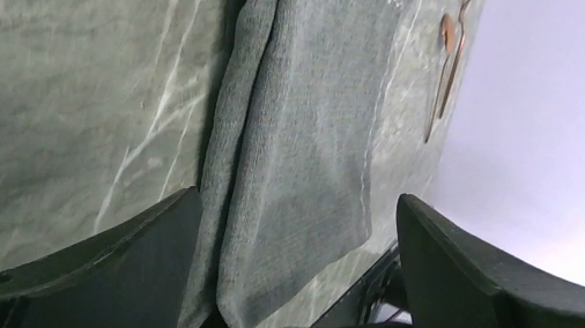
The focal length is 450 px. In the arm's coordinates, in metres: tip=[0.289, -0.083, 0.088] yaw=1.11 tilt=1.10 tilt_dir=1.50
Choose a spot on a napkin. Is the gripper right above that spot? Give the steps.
Napkin: pixel (304, 97)
Where the gripper would land: (127, 139)
Error right in the image ≈ 0.129 m
Error up in the image ≈ -0.031 m (measured parallel to the ground, though from here the point appears above the landing spot)
Image right, in the arm's axes = (cos(yaw), sin(yaw)) = (cos(1.11), sin(1.11)) = (0.445, 0.896)
Image up, in the arm's axes = (-sin(yaw), cos(yaw)) = (-0.896, 0.445)
Move = error right * image right + error up * image up = 0.129 * (0.445, 0.896) + (-0.031) * (-0.896, 0.445) = (0.085, 0.102) m
Target = tip + move = (0.289, -0.083) + (0.085, 0.102) = (0.374, 0.019) m
Distance to move = sqrt(0.085^2 + 0.102^2) = 0.133 m
Lined up (within 0.02 m)? 0.133 >= 0.02, so no
